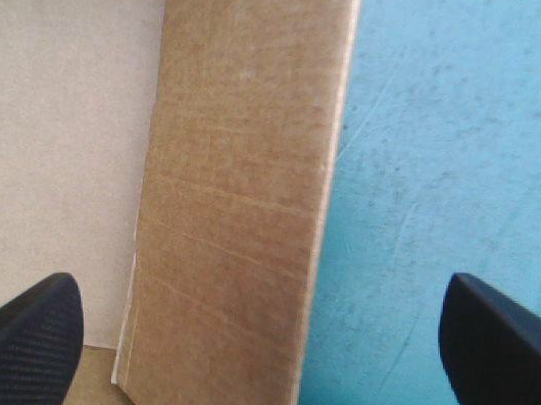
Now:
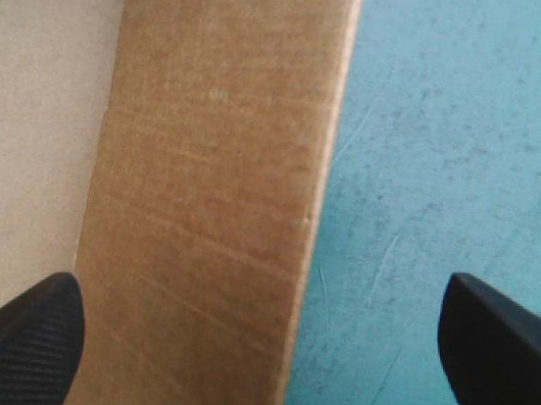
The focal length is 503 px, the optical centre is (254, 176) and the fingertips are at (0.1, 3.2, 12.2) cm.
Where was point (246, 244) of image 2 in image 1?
[274, 195]
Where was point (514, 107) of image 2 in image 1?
[522, 76]
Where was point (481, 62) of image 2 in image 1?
[489, 37]
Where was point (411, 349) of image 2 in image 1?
[432, 307]
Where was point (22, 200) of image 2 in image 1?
[77, 189]
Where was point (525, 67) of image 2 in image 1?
[531, 38]
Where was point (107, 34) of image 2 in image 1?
[142, 35]
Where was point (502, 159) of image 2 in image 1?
[512, 126]
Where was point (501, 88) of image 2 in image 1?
[509, 59]
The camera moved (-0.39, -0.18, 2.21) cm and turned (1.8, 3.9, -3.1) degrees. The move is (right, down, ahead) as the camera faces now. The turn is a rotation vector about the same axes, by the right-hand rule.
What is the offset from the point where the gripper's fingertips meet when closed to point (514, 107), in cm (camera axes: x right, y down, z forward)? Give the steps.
Match in image 1: (522, 76)
Lens distortion: small
Without the rotation = (522, 76) rotated by (-1.8, -3.9, 3.1) degrees = (483, 108)
Parallax in x = 483 - 514 = -31 px
Pixels from centre = 483 - 254 = 229 px
Depth = (focal length × move right - pixels from centre × move ahead) / parallax = (503 × (-0.39) - 229 × 2.21) / (-31) = (-196.17 - 506.09) / (-31) = -702.26 / (-31) = 22.7 cm
Right of the camera = (x - centre x) × depth / focal length = (514 - 254) × 22.7 / 503 = 11.7 cm
Down from the camera = (y - centre y) × depth / focal length = (107 - 176) × 22.7 / 503 = -3.1 cm
From the fingertips = (right, down, depth) - fingertips = (11.7, -3.1, 22.7) - (0.1, 3.2, 12.2) = (11.6, -6.3, 10.5) cm
Between the fingers? no
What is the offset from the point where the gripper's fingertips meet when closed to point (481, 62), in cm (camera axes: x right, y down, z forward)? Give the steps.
Match in image 1: (489, 37)
Lens distortion: small
Without the rotation = (489, 37) rotated by (-1.8, -3.9, 3.1) degrees = (453, 69)
Parallax in x = 453 - 481 = -28 px
Pixels from centre = 453 - 254 = 199 px
Depth = (focal length × move right - pixels from centre × move ahead) / parallax = (503 × (-0.39) - 199 × 2.21) / (-28) = (-196.17 - 439.79) / (-28) = -635.96 / (-28) = 22.7 cm
Right of the camera ≈ 10.1 cm
Down from the camera ≈ -5.1 cm
From the fingertips = (right, down, depth) - fingertips = (10.1, -5.1, 22.7) - (0.1, 3.2, 12.2) = (10.0, -8.3, 10.5) cm
Between the fingers? no
